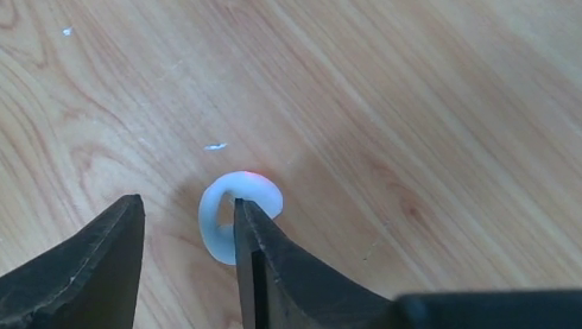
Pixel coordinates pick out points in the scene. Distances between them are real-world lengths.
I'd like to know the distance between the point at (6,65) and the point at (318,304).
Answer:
Estimated: 5.8 in.
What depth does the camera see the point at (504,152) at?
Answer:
Approximately 6.3 in.
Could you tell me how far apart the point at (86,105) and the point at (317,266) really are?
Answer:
approx 4.3 in
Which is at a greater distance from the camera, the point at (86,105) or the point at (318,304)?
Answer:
I think the point at (86,105).
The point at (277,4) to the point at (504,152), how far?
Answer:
roughly 3.2 in
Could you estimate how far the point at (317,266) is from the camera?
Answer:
That's 3.7 in.
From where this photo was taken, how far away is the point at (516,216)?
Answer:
It's about 6.3 in away.
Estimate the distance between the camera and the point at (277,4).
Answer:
I'd say 6.2 in.
